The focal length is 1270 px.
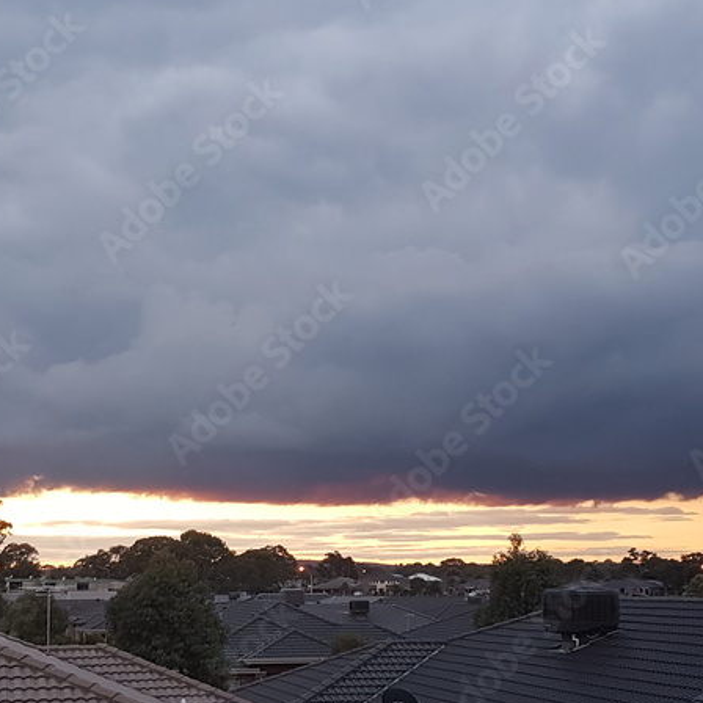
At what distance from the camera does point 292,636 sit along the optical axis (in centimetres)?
5779

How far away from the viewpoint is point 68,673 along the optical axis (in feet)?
45.9

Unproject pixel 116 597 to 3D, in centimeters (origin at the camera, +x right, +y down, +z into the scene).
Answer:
(-777, 820, 4157)

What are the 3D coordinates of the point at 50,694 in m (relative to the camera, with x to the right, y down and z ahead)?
(-3.23, 3.70, 13.40)

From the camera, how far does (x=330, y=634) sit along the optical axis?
60.4 m

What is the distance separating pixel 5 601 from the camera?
6309 centimetres

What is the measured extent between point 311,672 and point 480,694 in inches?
416

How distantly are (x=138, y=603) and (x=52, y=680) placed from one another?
25806 millimetres

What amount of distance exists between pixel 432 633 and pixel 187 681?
35567 millimetres

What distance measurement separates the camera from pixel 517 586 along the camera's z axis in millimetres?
47027

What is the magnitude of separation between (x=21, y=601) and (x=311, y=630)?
13933 millimetres

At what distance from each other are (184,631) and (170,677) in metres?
19.1

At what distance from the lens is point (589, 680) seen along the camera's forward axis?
754 inches

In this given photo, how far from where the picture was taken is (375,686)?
26.6m

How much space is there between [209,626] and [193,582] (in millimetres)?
1658

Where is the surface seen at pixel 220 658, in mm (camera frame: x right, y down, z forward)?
(-4169, 9816, 39822)

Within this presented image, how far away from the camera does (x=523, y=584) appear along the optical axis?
46.9 metres

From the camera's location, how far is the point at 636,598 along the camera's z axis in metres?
24.1
